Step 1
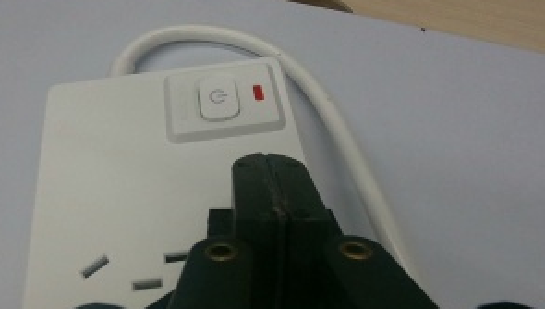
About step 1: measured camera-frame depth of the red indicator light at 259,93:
0.14 meters.
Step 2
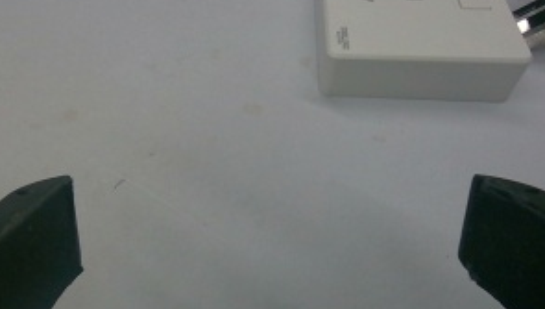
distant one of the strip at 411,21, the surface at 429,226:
The strip at 411,21.
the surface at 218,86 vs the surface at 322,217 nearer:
The surface at 322,217.
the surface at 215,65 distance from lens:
0.21 meters.
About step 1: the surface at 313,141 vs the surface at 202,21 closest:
The surface at 313,141.
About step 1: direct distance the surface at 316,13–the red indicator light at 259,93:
0.08 meters.
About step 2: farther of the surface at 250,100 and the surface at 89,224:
The surface at 250,100.
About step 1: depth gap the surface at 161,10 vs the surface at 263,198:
0.11 meters.
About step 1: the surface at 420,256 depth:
0.14 meters.
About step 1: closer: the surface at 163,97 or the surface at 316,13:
The surface at 163,97.
